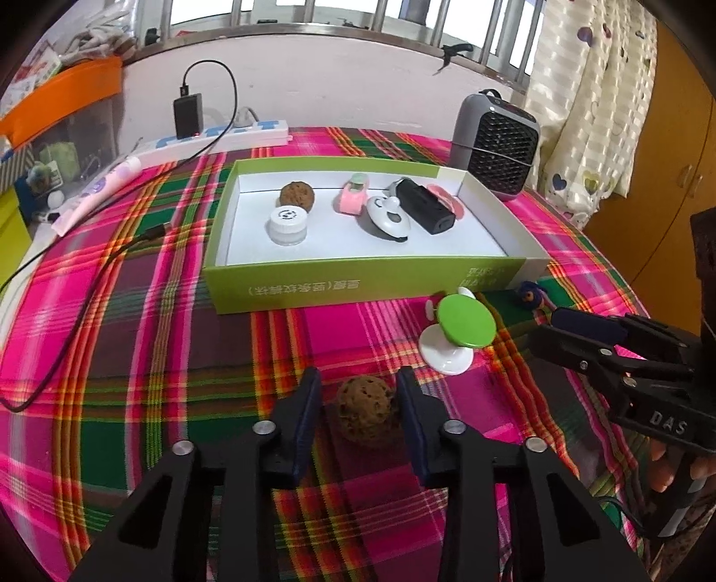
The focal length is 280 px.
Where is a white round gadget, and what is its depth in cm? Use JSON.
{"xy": [386, 220], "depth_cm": 19.5}
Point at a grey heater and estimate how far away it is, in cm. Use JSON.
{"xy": [497, 143], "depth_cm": 24.9}
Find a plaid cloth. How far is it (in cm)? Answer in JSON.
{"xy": [134, 340], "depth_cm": 12.1}
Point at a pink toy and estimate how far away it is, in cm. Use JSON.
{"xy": [353, 199], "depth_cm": 21.0}
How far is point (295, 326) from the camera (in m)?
0.147
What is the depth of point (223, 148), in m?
0.306
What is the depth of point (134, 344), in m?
0.119
